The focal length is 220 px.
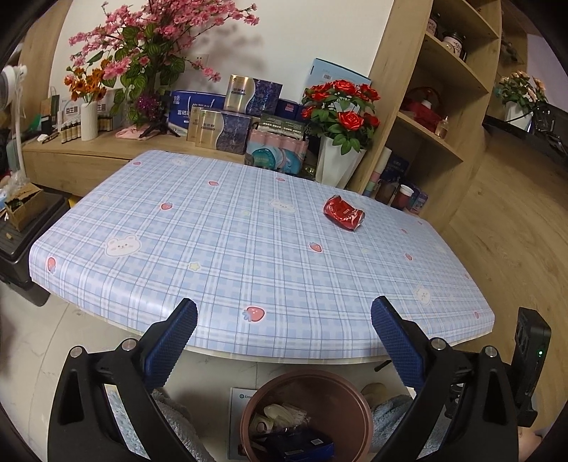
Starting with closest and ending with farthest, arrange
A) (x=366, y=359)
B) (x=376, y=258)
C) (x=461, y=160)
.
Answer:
(x=366, y=359) → (x=376, y=258) → (x=461, y=160)

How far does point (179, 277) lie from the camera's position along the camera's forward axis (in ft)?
0.950

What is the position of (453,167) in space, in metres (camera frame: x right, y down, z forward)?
(0.762, -0.305, 0.719)

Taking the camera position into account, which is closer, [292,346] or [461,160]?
[292,346]

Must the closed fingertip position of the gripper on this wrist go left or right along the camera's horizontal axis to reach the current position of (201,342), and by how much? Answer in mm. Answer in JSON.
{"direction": "left", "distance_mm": 102}

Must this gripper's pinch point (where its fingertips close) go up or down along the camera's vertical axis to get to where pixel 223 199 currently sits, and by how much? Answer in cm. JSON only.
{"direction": "up", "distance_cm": 11.9}

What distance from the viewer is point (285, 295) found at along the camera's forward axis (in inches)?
12.79

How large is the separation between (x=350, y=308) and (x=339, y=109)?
650mm

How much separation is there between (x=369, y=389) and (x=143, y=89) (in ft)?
5.093

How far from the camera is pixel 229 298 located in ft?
0.953

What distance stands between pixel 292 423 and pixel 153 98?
1.325 m

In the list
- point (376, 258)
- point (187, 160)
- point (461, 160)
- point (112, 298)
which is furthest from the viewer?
point (461, 160)

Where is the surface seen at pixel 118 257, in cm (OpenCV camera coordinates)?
(-25.8, 3.3, 27.3)

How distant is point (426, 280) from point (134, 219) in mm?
680

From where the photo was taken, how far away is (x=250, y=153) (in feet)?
2.304

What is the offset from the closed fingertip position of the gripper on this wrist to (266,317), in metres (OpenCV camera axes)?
(-0.021, 0.076, 0.152)

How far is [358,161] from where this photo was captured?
74.1 cm

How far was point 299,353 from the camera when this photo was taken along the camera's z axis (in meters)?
0.266

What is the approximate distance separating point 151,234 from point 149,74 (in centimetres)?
85.3

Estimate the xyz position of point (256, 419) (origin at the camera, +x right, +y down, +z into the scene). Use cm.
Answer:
(-6.4, 44.8, 39.2)

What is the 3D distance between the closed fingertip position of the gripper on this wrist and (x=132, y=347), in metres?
0.090

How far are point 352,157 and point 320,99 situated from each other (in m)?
0.233

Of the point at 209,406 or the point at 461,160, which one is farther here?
the point at 461,160

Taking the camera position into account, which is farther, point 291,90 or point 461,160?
point 291,90

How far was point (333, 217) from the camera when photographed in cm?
52.9

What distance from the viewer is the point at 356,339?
0.958ft

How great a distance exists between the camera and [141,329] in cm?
22.9
